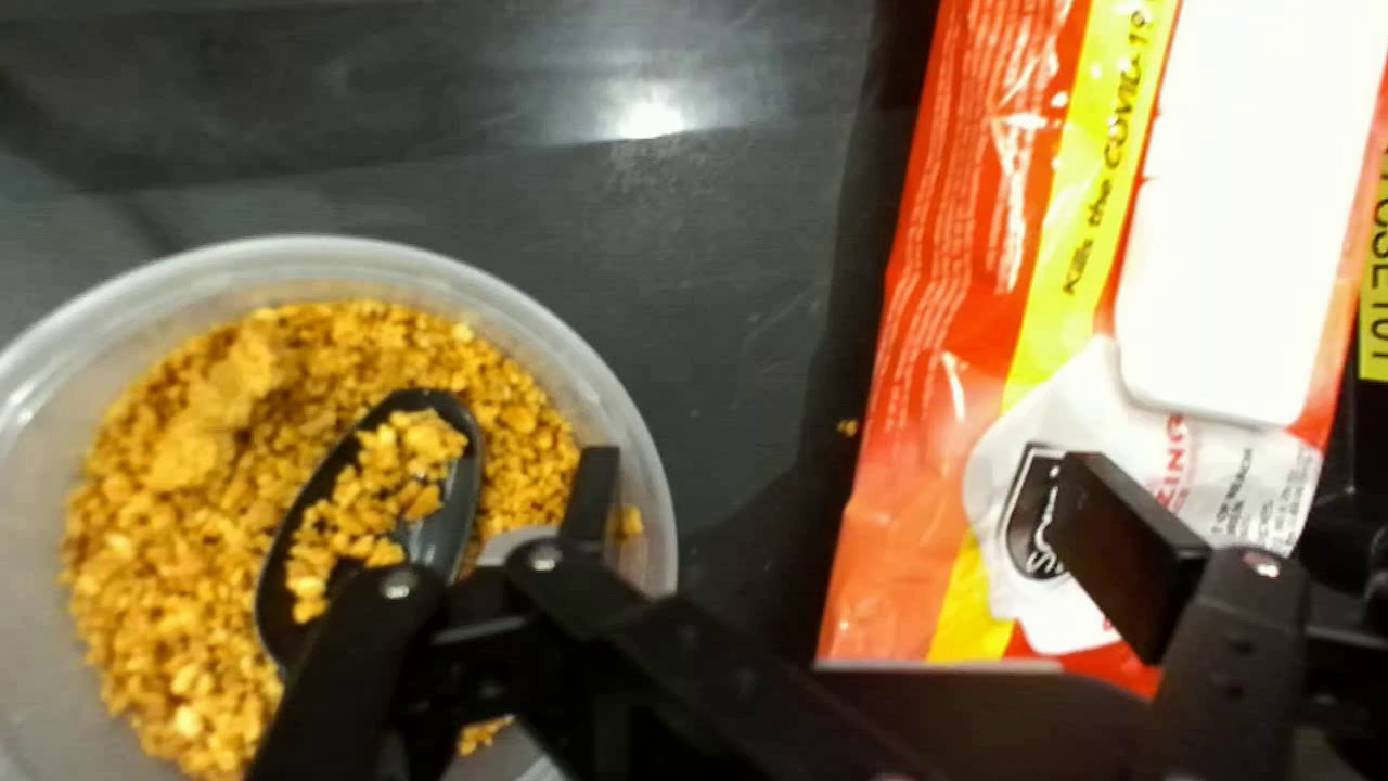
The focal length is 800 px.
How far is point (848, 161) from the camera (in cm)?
20.6
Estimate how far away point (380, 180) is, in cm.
16.7
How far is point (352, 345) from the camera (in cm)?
16.0
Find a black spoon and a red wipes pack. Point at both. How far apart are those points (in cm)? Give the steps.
Black spoon: pixel (431, 538), depth ≈ 15.8 cm
Red wipes pack: pixel (1144, 175), depth ≈ 17.5 cm
Offset in the image plane ≈ 17.0 cm
Depth offset = 17.5 - 15.8 = 1.7 cm
Distance = √(offset in the image plane² + depth offset²) = √(17.0² + 1.7²) = 17.1 cm
